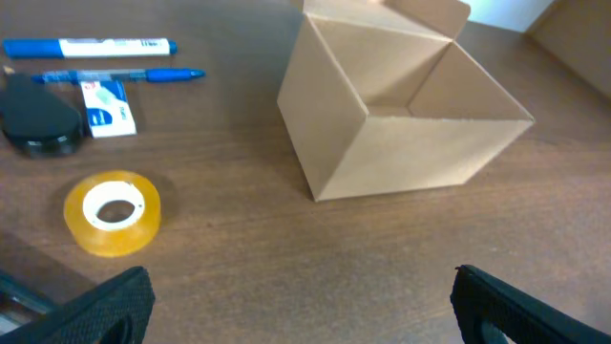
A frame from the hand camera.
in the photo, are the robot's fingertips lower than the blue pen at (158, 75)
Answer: Yep.
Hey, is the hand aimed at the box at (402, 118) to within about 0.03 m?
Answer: Nope.
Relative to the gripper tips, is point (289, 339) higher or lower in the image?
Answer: In the image, point (289, 339) appears lower than the gripper tips.
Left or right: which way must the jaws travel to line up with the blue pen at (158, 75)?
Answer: Confirmed: left.
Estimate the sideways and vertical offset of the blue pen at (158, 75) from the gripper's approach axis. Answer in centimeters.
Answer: You'd move 14.3 cm left and 2.6 cm up.
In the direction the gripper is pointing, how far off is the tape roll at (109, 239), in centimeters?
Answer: I'd say 8.0 cm.
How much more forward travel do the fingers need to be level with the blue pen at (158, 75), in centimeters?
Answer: 23.8 cm forward.
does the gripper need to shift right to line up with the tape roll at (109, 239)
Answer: Nope.
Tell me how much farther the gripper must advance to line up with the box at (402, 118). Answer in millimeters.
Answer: Approximately 136 mm.
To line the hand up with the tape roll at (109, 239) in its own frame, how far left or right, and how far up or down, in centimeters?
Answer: It's 12.0 cm left and 4.7 cm down.
